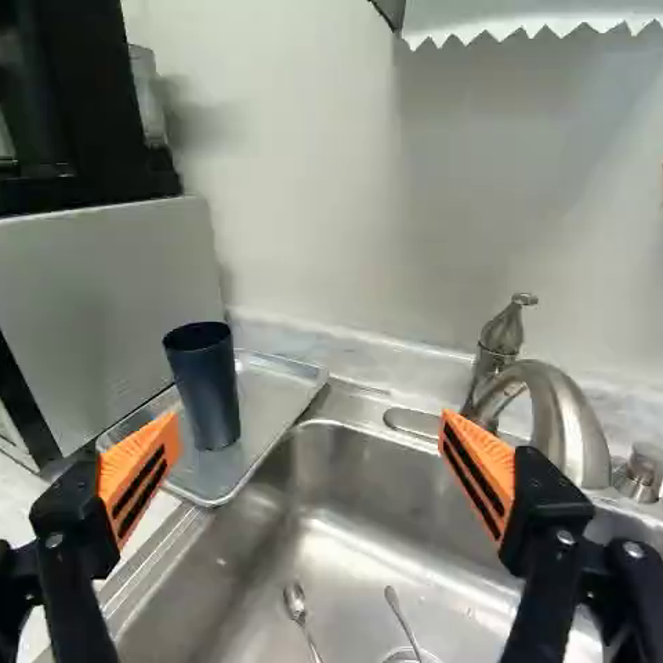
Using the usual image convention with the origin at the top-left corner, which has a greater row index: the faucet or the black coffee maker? The faucet
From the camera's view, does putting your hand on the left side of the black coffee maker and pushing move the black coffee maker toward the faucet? Yes
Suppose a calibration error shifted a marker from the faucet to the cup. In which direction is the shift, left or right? Left
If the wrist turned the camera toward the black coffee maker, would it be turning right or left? Left
